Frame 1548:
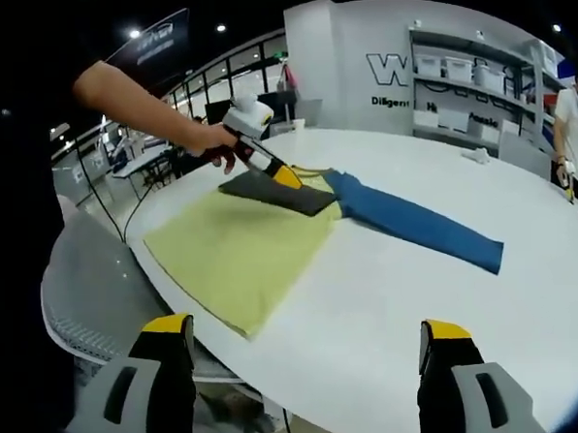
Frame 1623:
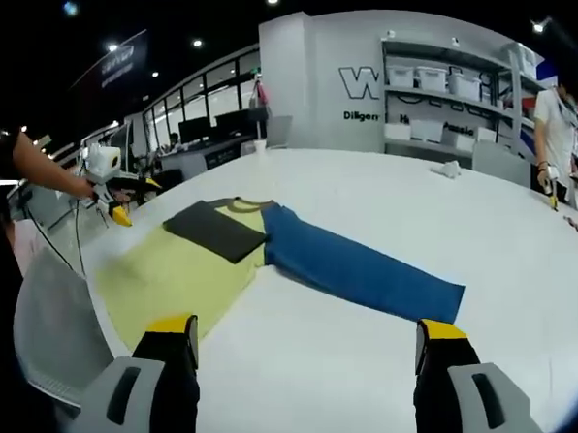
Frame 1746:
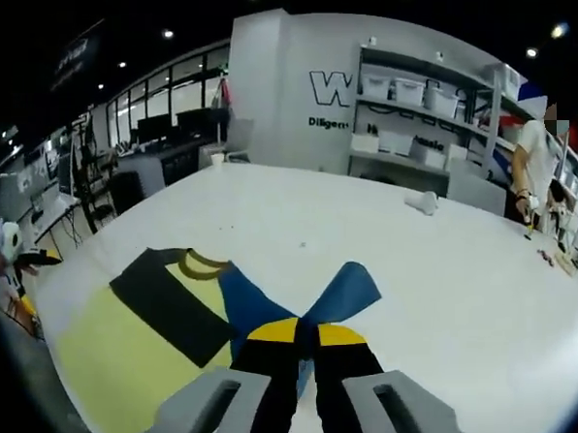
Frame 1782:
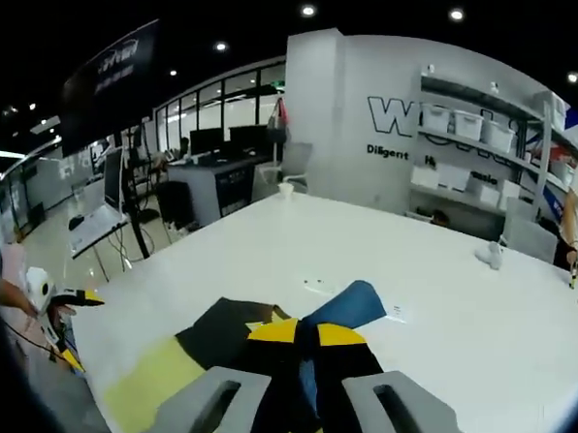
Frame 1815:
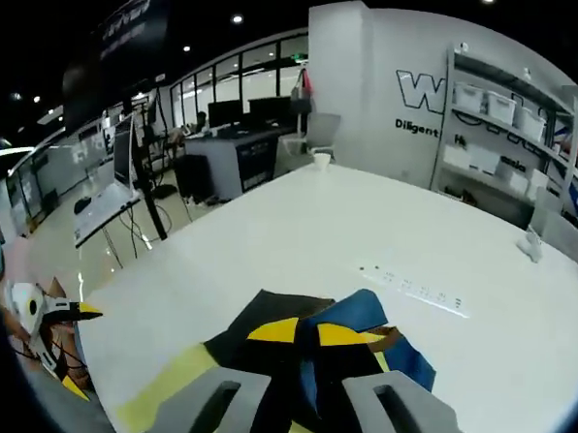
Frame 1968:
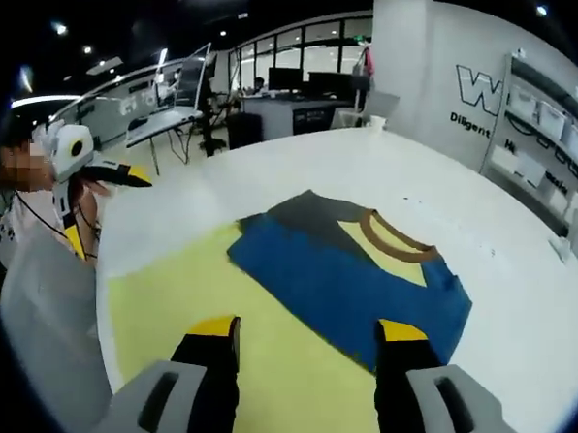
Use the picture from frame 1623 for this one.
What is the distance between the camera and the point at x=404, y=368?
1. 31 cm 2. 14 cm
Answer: 2
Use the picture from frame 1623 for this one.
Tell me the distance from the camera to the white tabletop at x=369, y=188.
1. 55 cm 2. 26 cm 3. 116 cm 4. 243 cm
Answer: 1
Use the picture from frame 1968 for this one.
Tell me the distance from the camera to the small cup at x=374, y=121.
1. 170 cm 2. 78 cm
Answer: 2
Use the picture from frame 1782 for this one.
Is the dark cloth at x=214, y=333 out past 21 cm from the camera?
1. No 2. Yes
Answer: 2
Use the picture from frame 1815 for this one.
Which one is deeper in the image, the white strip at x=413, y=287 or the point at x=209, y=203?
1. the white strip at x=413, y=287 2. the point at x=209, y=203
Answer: 2
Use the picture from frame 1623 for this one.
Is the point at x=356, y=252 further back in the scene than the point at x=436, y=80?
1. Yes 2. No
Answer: 2
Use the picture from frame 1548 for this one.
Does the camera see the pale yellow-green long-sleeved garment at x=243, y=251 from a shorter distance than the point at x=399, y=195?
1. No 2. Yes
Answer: 2
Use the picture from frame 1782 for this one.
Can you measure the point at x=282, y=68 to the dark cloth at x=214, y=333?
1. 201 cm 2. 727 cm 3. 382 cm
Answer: 3
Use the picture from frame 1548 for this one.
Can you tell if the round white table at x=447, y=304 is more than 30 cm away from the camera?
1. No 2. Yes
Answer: 1
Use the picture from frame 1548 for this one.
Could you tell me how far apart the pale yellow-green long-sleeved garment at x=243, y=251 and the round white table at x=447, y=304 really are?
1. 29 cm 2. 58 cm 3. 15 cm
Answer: 1
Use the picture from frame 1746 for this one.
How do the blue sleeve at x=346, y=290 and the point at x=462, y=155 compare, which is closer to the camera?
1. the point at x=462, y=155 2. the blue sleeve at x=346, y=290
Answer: 2
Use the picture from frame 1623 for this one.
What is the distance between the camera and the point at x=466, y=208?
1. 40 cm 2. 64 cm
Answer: 1
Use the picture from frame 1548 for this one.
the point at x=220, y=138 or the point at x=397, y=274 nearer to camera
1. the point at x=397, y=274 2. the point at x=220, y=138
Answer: 1
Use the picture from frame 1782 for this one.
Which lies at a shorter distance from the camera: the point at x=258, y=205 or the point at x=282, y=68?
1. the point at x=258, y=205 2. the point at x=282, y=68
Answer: 1
